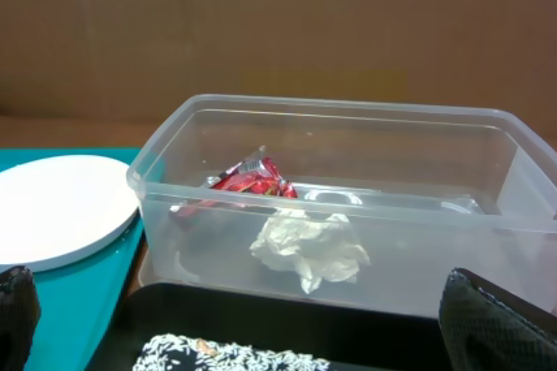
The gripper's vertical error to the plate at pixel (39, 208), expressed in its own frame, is 7 inches down.
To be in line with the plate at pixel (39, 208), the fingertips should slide 8 inches to the left.
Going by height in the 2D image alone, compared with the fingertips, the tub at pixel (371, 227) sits higher.
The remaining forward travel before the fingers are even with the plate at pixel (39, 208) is 11 inches.
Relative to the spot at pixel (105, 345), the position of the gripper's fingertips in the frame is higher.
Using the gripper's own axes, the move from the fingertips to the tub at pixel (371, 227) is 3 inches to the right, 4 inches down and 6 inches forward.
